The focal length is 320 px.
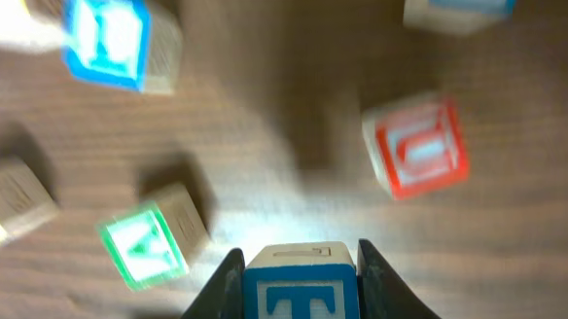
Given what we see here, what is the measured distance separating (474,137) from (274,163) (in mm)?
95

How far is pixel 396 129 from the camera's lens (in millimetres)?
117

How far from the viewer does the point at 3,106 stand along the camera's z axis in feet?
0.525

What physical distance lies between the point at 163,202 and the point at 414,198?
0.117 m

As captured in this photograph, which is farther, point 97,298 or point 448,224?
point 97,298

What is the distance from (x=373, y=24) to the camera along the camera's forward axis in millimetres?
139

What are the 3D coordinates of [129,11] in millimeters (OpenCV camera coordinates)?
(-57, -55, 117)

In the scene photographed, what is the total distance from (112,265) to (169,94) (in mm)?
97

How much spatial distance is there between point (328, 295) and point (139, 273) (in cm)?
9.3

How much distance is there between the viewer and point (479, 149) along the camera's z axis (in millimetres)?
145

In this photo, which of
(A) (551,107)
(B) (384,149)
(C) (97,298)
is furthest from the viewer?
(C) (97,298)

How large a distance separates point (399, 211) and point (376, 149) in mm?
48

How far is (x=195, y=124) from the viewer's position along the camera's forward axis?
6.05 inches

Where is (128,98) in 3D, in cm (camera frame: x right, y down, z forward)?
(-7.5, -3.0, 15.4)

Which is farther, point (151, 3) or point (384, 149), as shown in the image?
point (151, 3)

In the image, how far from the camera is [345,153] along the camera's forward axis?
150 millimetres

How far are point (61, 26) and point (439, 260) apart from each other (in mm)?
206

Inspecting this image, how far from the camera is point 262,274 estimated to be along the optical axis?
84 millimetres

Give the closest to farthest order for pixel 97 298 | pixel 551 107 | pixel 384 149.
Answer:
pixel 384 149
pixel 551 107
pixel 97 298

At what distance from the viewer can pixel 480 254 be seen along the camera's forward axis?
15.4 centimetres

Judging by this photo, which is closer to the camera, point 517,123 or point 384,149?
point 384,149

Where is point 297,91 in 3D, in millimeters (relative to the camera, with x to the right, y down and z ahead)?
(6, -32, 147)

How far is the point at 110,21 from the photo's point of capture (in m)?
0.118
